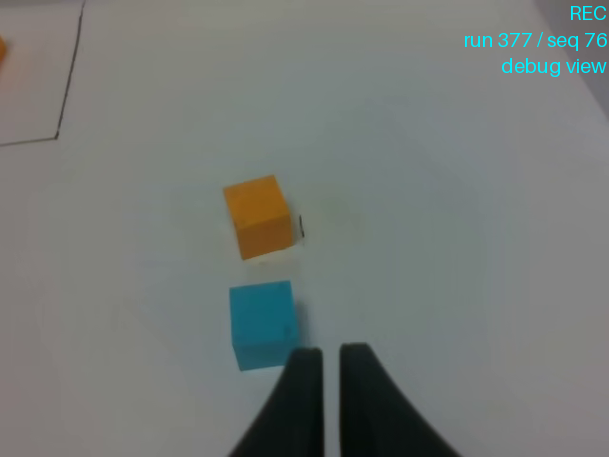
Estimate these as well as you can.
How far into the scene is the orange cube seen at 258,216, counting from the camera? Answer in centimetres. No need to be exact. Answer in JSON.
{"result_cm": 40}

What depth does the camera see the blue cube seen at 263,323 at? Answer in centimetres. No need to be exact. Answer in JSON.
{"result_cm": 35}

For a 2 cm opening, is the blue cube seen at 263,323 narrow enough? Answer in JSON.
{"result": false}

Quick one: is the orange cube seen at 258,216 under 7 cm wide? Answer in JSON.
{"result": true}

